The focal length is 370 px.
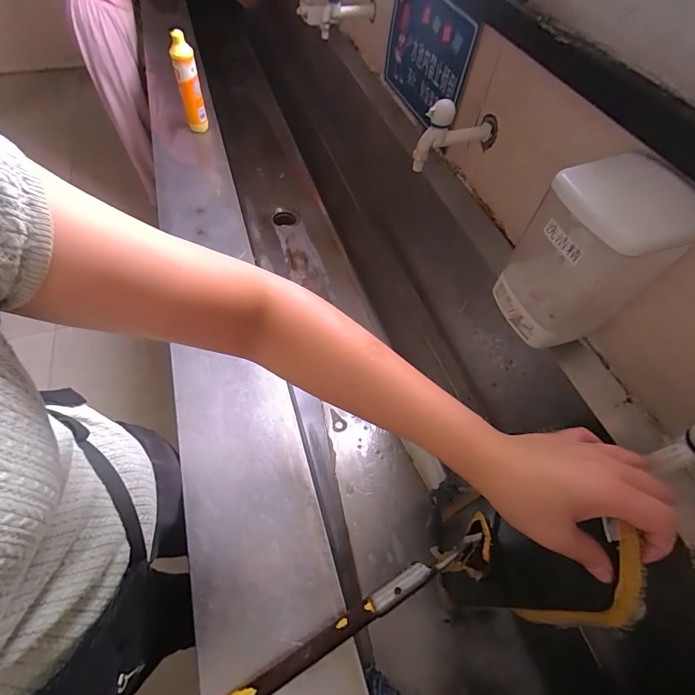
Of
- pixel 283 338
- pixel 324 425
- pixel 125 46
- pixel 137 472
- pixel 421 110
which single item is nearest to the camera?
pixel 283 338

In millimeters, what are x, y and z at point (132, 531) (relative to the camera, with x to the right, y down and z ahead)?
(-232, 197, 395)

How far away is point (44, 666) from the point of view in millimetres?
292

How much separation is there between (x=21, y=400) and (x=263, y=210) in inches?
44.88

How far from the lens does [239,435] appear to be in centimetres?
62.9

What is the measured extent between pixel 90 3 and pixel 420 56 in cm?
126.8

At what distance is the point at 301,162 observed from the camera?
1.40 m

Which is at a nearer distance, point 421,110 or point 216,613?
point 216,613

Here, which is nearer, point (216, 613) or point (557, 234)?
point (557, 234)

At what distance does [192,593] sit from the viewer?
1.702 ft

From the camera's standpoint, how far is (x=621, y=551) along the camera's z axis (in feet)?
0.91

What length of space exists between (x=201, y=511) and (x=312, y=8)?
3.835ft

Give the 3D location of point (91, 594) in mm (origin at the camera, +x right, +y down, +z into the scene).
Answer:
(-225, 216, 324)

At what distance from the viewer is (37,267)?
0.18m

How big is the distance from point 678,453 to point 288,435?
0.50 metres

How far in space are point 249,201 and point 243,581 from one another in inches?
43.14

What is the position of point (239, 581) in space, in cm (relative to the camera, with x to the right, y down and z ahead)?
(-15.4, 33.0, 53.2)

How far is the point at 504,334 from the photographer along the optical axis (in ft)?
1.97

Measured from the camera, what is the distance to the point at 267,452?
62.3 centimetres

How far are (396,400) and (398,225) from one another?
32.23 inches

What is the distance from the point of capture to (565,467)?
0.28 m

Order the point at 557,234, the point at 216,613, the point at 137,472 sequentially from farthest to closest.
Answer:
the point at 216,613 > the point at 137,472 > the point at 557,234

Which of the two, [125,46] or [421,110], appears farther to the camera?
[125,46]
